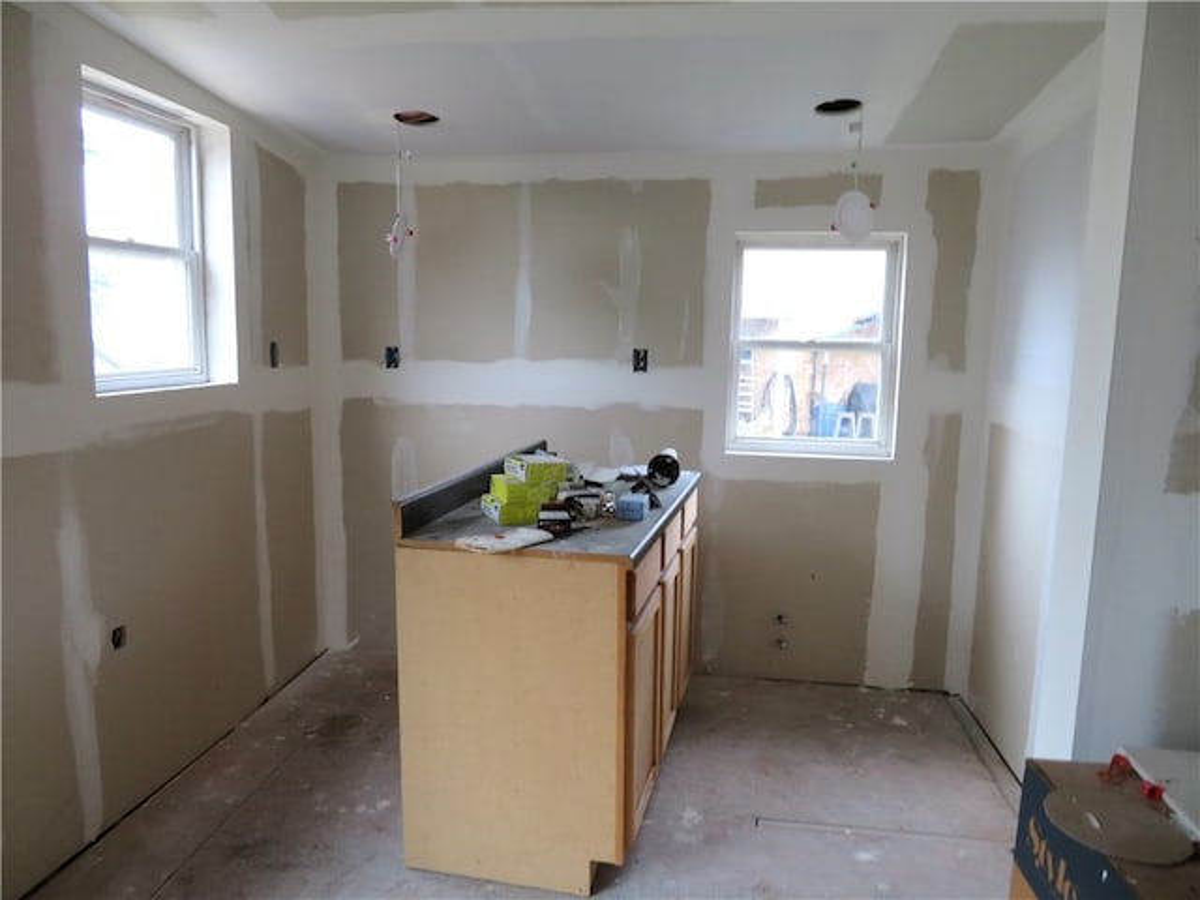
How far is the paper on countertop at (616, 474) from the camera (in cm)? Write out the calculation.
Edges: (578, 474), (646, 474)
Real span ≈ 26.5 cm
Span in the image = 646 - 578 = 68 px
Focal length ≈ 770 px
Depth = focal length · real span / span in the image = 770 · 26.5 / 68 = 300.1 cm
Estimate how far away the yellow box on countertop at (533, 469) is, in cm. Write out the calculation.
Edges: (503, 467), (571, 467)
Real span ≈ 21.0 cm
Span in the image = 571 - 503 = 68 px
Depth = focal length · real span / span in the image = 770 · 21.0 / 68 = 237.8 cm
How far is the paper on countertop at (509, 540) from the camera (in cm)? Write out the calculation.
Edges: (459, 548), (551, 534)
Real span ≈ 24.9 cm
Span in the image = √((551 - 459)² + (548 - 534)²) = 93 px
Depth = focal length · real span / span in the image = 770 · 24.9 / 93 = 206.2 cm
